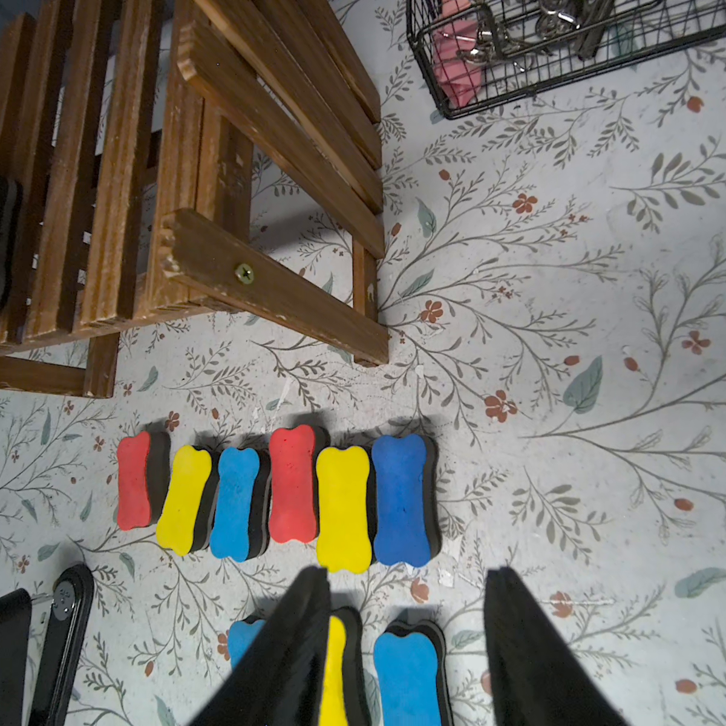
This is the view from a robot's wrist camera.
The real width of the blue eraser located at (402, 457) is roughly 0.036 meters.
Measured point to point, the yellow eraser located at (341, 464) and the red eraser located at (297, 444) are 0.037 meters apart.
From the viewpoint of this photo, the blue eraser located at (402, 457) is 0.248 meters away.
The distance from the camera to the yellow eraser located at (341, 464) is 0.264 meters.
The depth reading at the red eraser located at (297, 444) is 0.279 meters.
